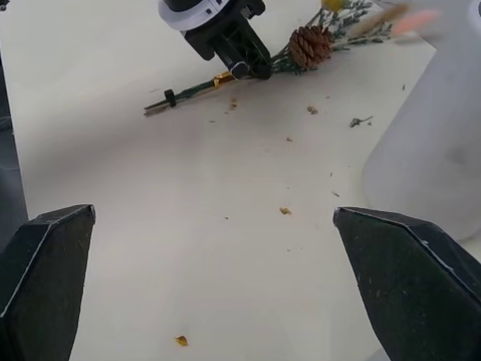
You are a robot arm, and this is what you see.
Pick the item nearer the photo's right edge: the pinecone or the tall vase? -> the tall vase
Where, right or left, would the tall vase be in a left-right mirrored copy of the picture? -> left
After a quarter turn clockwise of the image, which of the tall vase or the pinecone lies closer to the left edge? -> the tall vase
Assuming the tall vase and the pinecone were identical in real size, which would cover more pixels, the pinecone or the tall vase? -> the tall vase
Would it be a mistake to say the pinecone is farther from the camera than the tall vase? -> no
